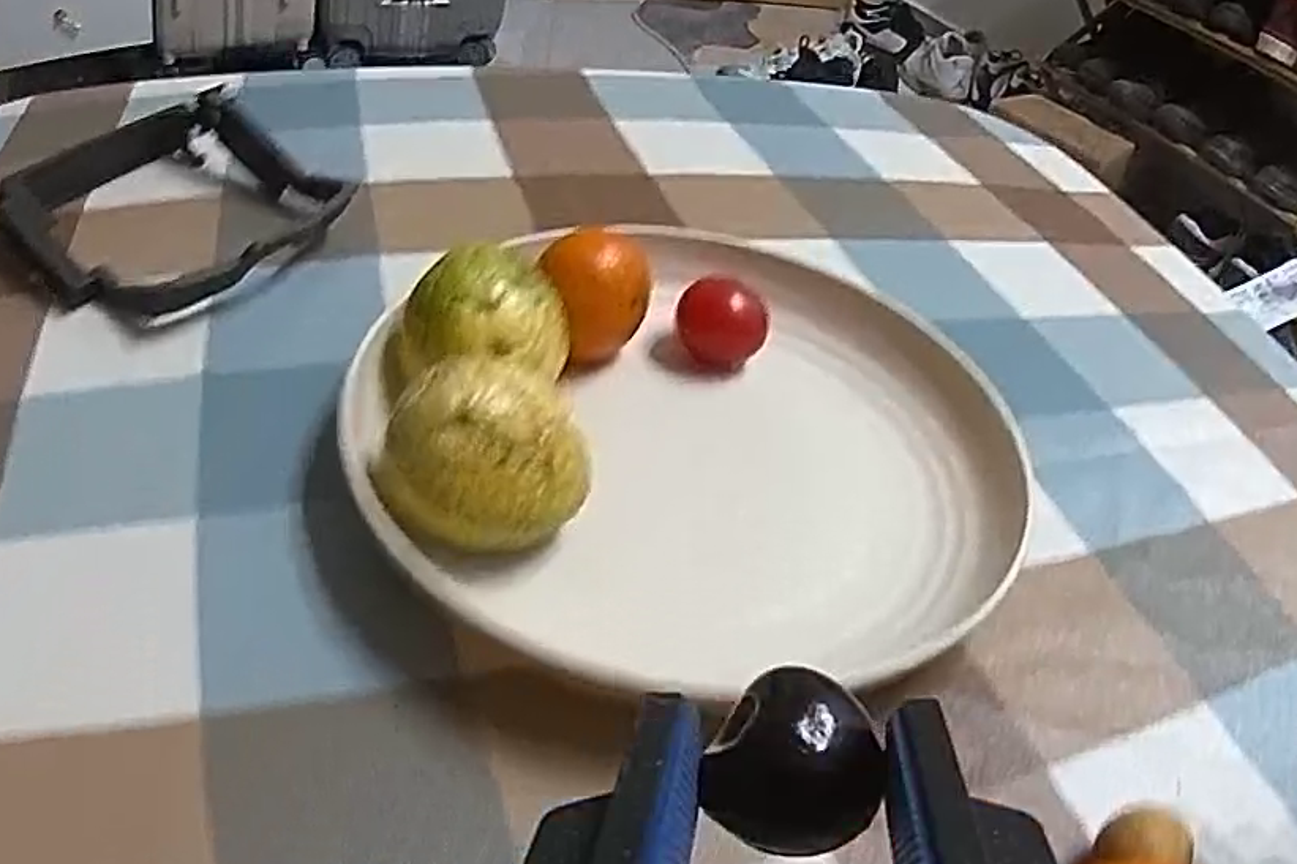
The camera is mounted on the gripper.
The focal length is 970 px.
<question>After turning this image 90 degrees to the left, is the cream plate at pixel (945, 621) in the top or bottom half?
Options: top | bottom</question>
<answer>top</answer>
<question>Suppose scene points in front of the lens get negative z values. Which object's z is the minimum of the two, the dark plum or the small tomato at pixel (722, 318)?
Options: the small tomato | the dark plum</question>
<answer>the small tomato</answer>
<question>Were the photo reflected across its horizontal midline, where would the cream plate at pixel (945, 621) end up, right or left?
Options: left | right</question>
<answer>right</answer>
